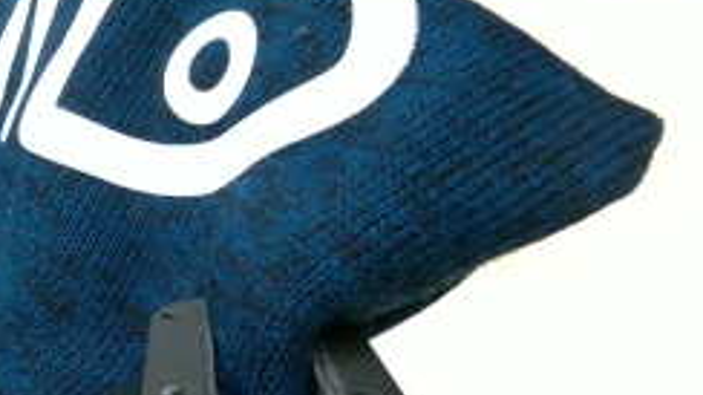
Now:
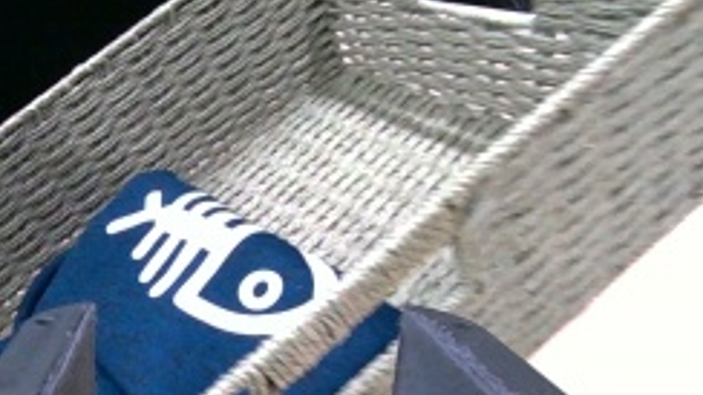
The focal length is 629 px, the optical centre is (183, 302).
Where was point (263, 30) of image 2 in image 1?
out of view
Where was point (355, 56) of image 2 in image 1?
out of view
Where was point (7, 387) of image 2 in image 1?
on the gripper
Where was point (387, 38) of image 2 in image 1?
out of view
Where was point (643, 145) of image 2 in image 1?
out of view
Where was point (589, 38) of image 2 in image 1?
out of view
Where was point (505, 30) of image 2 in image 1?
out of view
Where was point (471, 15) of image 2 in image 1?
out of view
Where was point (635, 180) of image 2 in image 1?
out of view
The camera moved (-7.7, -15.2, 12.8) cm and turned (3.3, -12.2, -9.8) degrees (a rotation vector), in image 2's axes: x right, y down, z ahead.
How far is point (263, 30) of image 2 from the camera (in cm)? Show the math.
In image 1: out of view, so can't triangulate
Depth by eye ~ 42.8 cm
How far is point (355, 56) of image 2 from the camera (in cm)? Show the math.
In image 1: out of view, so can't triangulate
Depth by eye ~ 45.5 cm
